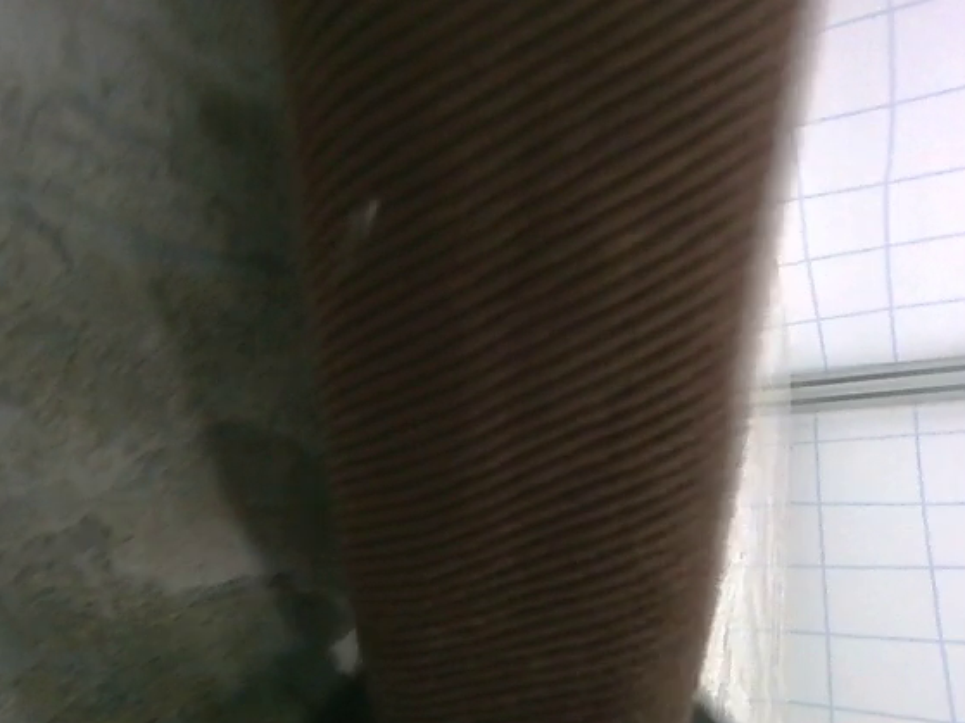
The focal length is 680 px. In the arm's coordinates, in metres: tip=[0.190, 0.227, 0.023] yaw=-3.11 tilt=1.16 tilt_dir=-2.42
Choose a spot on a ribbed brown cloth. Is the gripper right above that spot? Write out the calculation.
Ribbed brown cloth: at (537, 176)
Spot straight below the gripper: (394, 652)
Error right in the picture ≈ -0.046 m (measured parallel to the ground, though from here the point appears right of the landing spot)
Error up in the picture ≈ 0.043 m
Picture right, in the arm's axes = (cos(yaw), sin(yaw)) = (cos(-3.11), sin(-3.11)) = (-1.000, -0.032)
Picture up, in the arm's axes = (-sin(yaw), cos(yaw)) = (0.032, -1.000)
Move = error right · picture right + error up · picture up = -0.046 · (-1.000, -0.032) + 0.043 · (0.032, -1.000) = (0.047, -0.042) m
Target = tip + move = (0.190, 0.227) + (0.047, -0.042) = (0.237, 0.185) m
Length of the move = √(0.047² + (-0.042)²) = 0.063 m
Lined up (within 0.02 m)? 0.063 ≥ 0.02, so no
